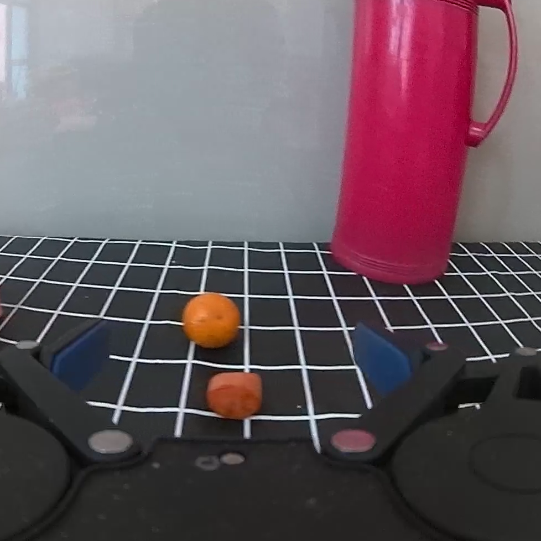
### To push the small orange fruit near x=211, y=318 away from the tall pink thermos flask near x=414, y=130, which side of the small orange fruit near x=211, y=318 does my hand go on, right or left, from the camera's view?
Right.

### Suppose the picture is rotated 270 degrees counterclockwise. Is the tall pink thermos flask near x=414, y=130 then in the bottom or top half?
Bottom.

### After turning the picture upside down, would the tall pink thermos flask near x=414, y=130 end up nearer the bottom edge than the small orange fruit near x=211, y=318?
Yes.

